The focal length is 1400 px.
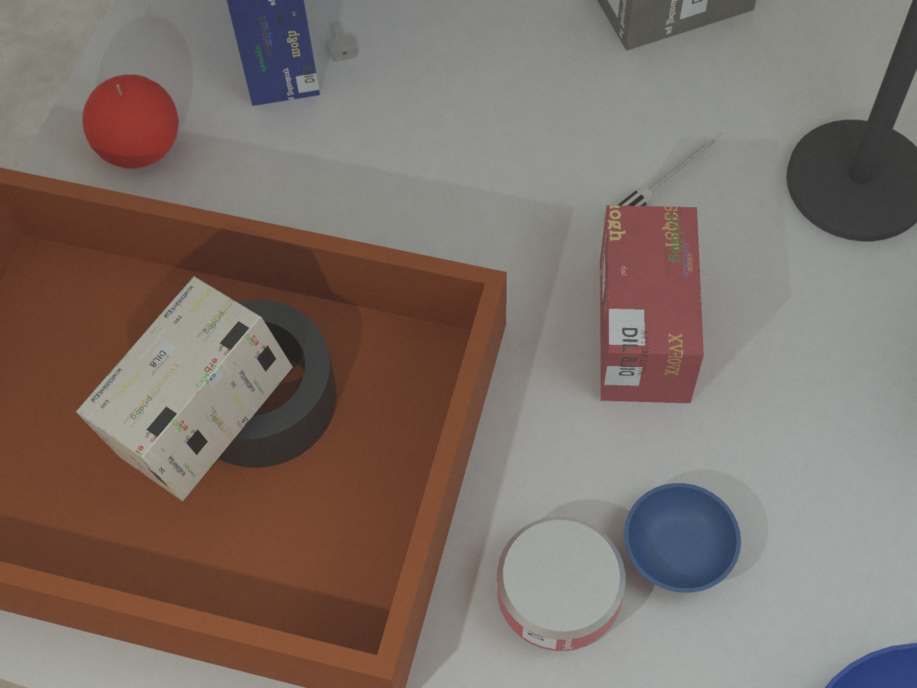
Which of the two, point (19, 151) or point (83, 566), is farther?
point (19, 151)

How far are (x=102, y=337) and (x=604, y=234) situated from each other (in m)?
0.385

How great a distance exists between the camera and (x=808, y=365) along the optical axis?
103.1 cm

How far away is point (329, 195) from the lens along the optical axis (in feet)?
3.657

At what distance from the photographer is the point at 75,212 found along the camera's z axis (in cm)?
104.6

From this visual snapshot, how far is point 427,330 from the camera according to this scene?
104.9cm

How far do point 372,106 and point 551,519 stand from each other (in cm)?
40.4

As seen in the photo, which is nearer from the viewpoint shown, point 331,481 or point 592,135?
point 331,481

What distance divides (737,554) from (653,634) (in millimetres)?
78

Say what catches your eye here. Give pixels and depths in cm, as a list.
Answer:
- box [186, 387]: 89.0 cm

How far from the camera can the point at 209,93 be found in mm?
1167

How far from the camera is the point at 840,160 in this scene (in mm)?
1102

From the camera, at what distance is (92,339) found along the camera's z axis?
105.3 cm

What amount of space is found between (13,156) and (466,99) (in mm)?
1056

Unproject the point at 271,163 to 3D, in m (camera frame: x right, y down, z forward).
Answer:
(-0.151, -0.146, 1.131)

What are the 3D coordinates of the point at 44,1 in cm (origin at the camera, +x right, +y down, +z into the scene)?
(-63.2, -52.4, 213.5)

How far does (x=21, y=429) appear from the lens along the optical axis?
101.7 centimetres

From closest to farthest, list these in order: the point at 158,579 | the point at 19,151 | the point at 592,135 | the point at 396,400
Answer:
the point at 158,579, the point at 396,400, the point at 592,135, the point at 19,151
